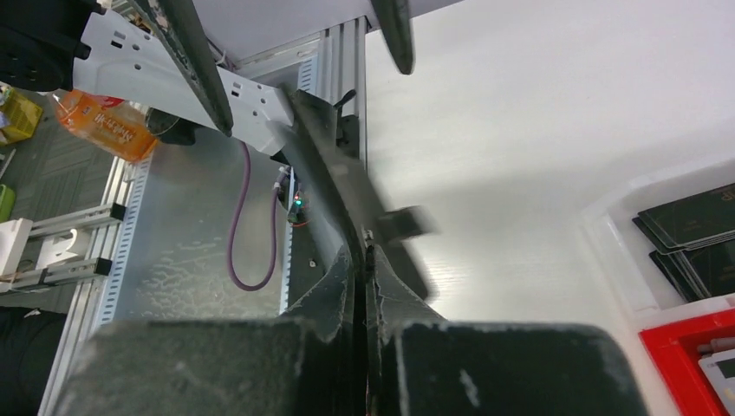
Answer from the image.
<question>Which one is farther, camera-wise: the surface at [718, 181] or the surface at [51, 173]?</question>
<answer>the surface at [51, 173]</answer>
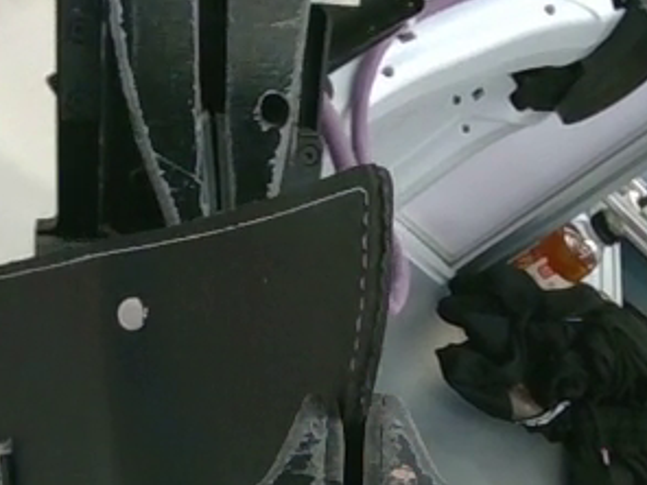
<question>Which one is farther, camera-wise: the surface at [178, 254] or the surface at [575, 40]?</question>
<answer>the surface at [575, 40]</answer>
